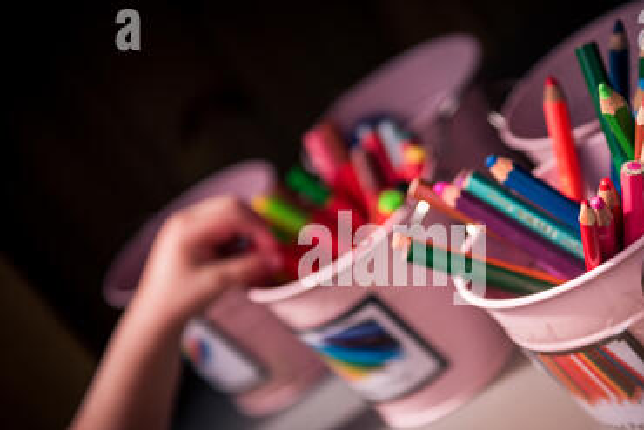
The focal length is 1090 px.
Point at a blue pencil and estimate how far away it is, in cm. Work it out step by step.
Location: (523, 213)
Opposite edges: (455, 180), (583, 255)
Span in the image = √((583 − 455)² + (255 − 180)²) = 148 px
True span ≈ 7.3 cm
Depth = focal length × true span / span in the image = 1090 × 7.3 / 148 = 53.8 cm
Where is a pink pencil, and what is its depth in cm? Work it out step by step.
Location: (634, 201)
Opposite edges: (632, 242), (634, 161)
Span in the image = √((634 − 632)² + (242 − 161)²) = 81 px
True span ≈ 3.7 cm
Depth = focal length × true span / span in the image = 1090 × 3.7 / 81 = 49.8 cm
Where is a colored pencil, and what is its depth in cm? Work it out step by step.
Location: (474, 267)
Opposite edges: (392, 244), (561, 282)
Span in the image = √((561 − 392)² + (282 − 244)²) = 173 px
True span ≈ 8.7 cm
Depth = focal length × true span / span in the image = 1090 × 8.7 / 173 = 54.8 cm
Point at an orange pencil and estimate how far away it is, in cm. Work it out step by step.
Location: (563, 140)
Opposite edges: (549, 77), (575, 201)
Span in the image = √((575 − 549)² + (201 − 77)²) = 127 px
True span ≈ 6.7 cm
Depth = focal length × true span / span in the image = 1090 × 6.7 / 127 = 57.5 cm
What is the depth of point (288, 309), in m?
0.662
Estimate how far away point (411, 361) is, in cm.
66.8
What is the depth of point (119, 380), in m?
0.760
